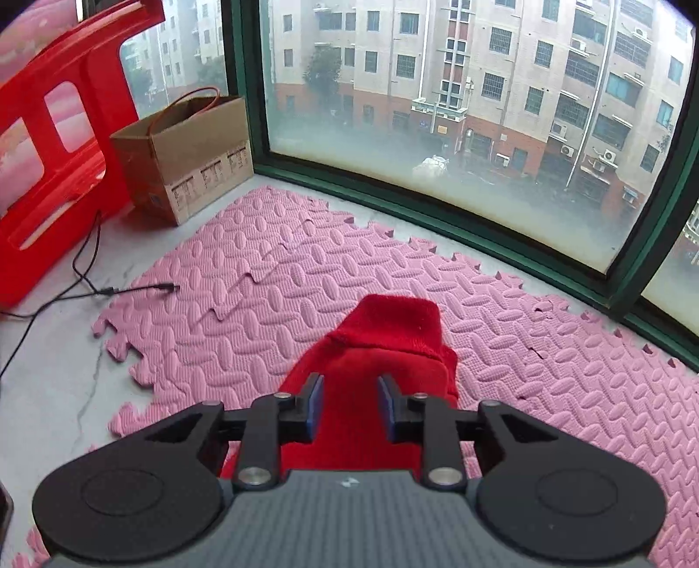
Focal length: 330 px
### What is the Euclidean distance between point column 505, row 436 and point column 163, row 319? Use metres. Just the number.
0.312

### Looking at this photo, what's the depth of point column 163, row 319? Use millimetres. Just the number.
286

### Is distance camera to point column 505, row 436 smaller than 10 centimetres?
Yes

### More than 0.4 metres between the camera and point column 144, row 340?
No

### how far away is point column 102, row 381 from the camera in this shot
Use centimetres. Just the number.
24.4

